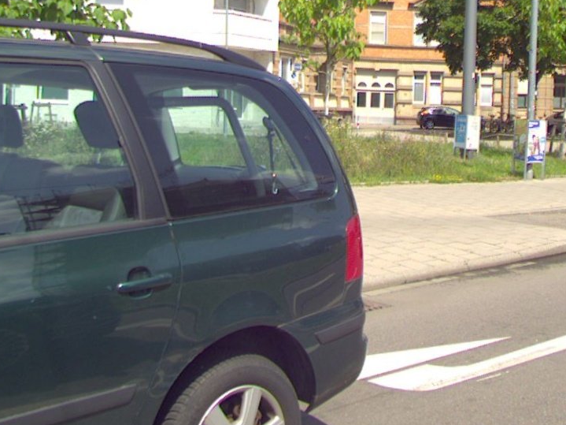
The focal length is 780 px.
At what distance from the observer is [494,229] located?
1003 cm

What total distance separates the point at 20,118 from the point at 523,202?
10.8 m

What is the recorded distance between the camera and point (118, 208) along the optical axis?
13.6 feet

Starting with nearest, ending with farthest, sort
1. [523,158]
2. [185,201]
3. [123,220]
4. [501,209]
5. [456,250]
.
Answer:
1. [123,220]
2. [185,201]
3. [456,250]
4. [501,209]
5. [523,158]

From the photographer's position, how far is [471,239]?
9203mm

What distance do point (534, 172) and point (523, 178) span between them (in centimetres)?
55

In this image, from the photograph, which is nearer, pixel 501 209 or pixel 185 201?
pixel 185 201

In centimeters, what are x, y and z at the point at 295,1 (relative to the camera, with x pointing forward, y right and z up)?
(1618, 27, 428)

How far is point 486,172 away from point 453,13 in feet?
77.2

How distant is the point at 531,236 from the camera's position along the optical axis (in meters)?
9.51

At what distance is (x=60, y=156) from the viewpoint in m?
2.88

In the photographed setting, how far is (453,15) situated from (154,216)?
1351 inches

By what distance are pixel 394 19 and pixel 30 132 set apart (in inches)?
1990

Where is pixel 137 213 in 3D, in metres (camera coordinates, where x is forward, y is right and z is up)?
(4.20, -0.78, 0.00)

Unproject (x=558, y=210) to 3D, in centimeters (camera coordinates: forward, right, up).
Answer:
(1270, 443, 4)

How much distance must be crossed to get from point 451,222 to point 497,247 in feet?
4.30

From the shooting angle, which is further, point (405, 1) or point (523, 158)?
point (405, 1)

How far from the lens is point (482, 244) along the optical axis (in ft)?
29.5

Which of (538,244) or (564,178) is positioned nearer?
(538,244)

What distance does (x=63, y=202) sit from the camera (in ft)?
9.38

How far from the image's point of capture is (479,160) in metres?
19.8

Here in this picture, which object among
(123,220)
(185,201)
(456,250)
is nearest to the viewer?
(123,220)

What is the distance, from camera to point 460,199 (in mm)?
12712
